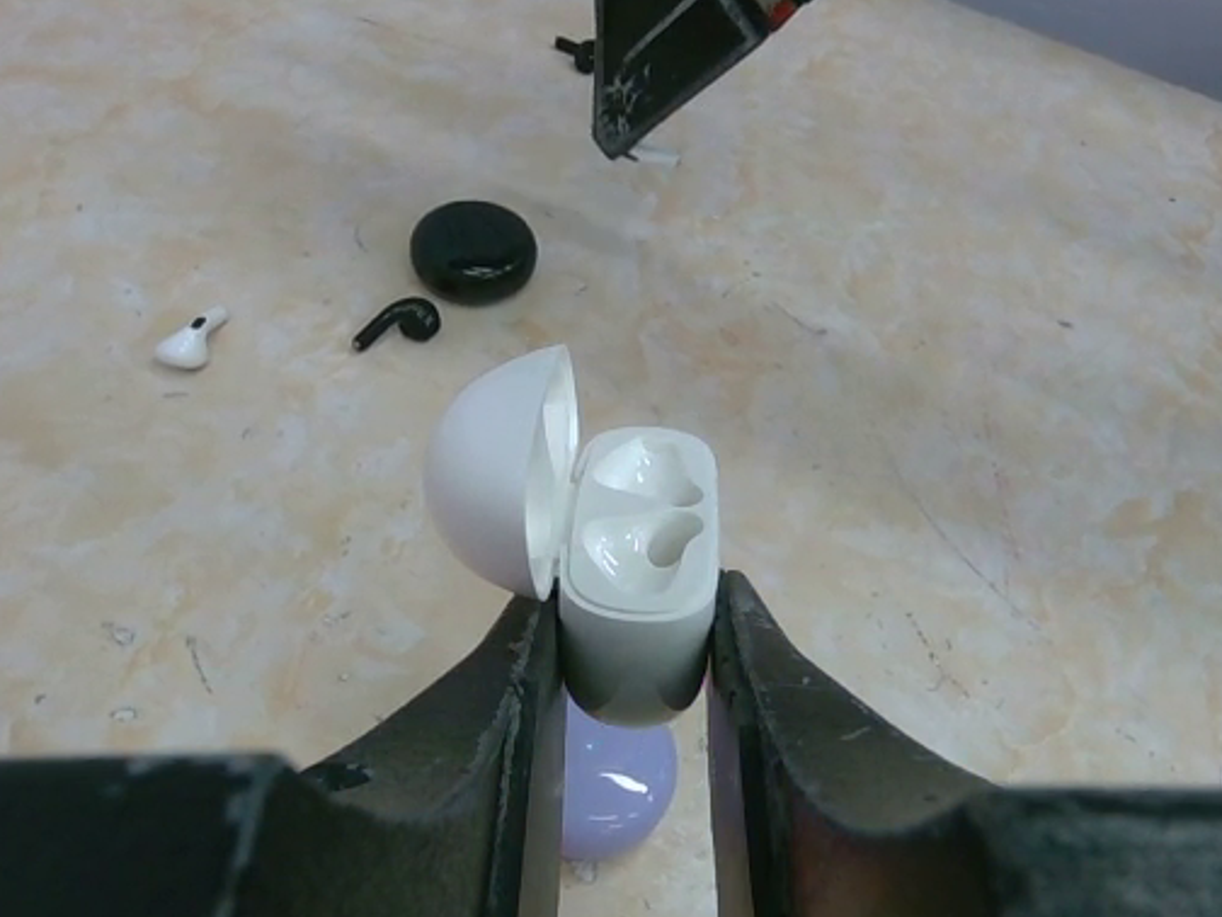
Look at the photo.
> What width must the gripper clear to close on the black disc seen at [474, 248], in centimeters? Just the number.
4.8
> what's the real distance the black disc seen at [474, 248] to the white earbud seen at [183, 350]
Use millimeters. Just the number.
110
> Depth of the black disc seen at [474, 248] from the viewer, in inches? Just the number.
14.3
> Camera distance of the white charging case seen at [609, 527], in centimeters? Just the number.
12.6
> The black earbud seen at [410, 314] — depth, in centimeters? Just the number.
34.7
